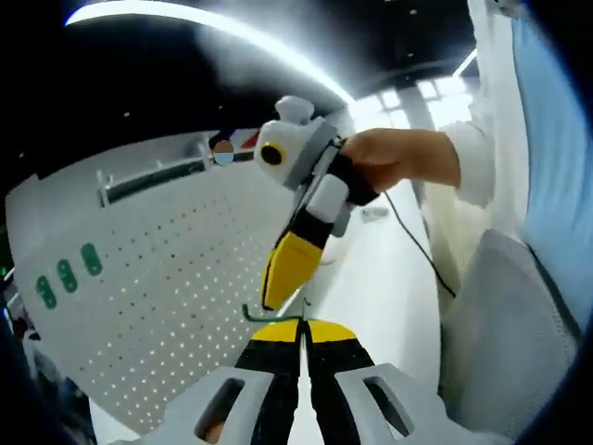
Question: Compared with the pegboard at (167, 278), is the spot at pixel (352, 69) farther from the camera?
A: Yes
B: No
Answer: A

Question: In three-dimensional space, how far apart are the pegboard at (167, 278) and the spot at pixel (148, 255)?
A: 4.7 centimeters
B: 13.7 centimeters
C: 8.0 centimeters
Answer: A

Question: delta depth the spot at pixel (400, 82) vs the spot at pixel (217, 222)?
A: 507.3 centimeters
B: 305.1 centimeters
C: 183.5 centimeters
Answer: B

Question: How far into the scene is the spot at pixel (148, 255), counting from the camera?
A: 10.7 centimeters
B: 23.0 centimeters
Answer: B

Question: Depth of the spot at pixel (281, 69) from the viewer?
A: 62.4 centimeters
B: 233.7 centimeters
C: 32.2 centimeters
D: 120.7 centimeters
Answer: B

